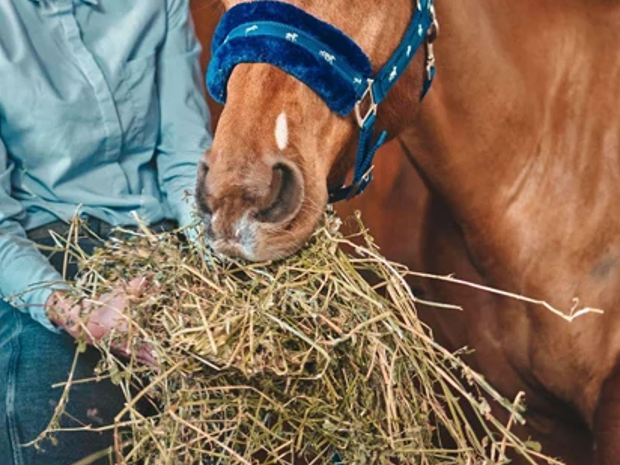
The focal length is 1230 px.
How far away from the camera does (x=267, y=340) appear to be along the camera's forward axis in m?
1.50

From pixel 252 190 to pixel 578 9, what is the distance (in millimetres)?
1286

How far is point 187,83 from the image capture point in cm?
202

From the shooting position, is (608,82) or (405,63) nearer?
(405,63)

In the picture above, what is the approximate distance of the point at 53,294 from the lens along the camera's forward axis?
1.59 m

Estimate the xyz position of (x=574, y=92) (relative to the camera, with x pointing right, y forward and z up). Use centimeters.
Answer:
(54, 256, 29)

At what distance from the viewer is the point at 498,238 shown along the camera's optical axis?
8.10ft

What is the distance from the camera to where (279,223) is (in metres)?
1.61

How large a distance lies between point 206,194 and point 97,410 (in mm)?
334

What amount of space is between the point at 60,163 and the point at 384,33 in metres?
0.56

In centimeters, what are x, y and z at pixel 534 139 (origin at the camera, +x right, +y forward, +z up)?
(45, 248, 19)

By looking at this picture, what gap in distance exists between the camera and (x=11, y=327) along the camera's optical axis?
5.81ft

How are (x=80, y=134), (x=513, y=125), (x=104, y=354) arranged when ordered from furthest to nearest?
(x=513, y=125) > (x=80, y=134) > (x=104, y=354)

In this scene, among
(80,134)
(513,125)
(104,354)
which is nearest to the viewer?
(104,354)

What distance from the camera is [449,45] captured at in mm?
2345

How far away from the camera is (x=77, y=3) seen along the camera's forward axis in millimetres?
1962

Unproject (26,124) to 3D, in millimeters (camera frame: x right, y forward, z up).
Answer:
(-432, 1849, 165)

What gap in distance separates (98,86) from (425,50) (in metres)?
0.60

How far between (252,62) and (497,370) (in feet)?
3.57

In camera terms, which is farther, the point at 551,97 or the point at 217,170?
the point at 551,97

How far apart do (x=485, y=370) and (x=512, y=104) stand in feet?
1.84

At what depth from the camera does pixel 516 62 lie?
2.47 meters

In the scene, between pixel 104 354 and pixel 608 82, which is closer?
pixel 104 354
